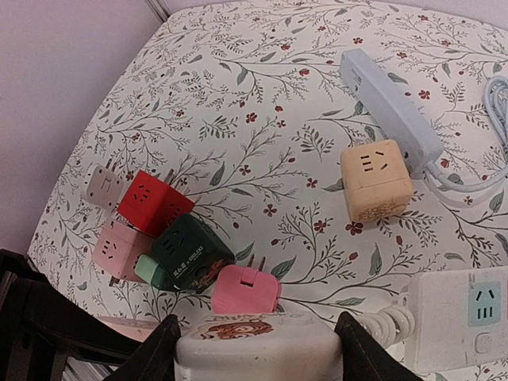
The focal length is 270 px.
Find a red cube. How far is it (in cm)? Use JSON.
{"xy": [150, 203], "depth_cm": 27.9}
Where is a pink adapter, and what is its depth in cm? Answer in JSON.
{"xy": [246, 290], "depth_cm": 25.3}
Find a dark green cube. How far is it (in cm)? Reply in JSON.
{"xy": [190, 250], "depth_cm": 24.3}
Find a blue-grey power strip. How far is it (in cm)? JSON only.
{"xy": [389, 103], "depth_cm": 24.9}
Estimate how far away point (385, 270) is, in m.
0.23
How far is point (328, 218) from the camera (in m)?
0.27
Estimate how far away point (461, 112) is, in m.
0.26
